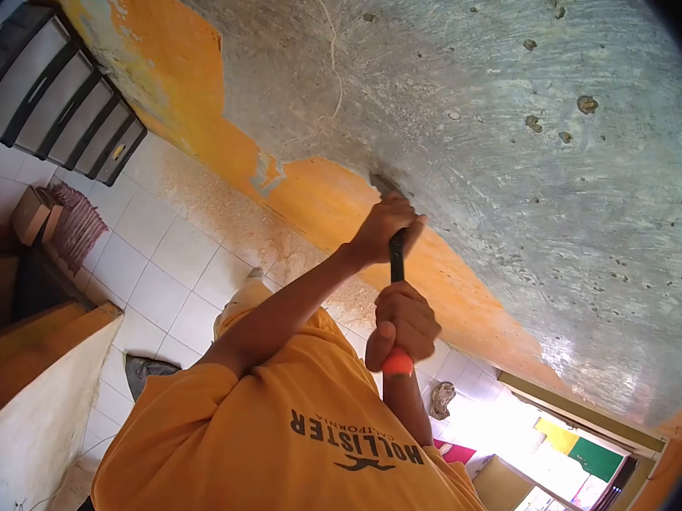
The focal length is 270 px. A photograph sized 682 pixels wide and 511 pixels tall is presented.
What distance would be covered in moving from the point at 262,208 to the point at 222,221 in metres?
0.23

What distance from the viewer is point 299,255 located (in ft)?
5.02

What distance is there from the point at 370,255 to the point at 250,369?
246 millimetres

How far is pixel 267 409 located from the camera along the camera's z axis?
23.1 cm

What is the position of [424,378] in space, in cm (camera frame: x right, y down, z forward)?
(64.0, 91.6, 182.1)

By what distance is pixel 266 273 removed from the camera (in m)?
1.44

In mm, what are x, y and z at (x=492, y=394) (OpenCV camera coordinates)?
(1654, 1457, 2274)

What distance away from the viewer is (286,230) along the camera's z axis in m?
1.45

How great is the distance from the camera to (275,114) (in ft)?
1.43

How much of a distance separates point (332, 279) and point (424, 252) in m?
0.33

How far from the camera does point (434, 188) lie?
0.38 m

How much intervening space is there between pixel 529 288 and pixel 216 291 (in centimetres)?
139.0

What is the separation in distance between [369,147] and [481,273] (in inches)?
14.44

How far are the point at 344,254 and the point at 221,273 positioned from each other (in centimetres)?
112.5

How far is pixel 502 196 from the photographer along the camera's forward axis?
291 mm

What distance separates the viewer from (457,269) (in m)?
0.61

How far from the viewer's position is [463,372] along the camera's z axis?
2.04 m

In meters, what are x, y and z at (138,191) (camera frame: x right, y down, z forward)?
(-1.098, -0.367, 1.146)
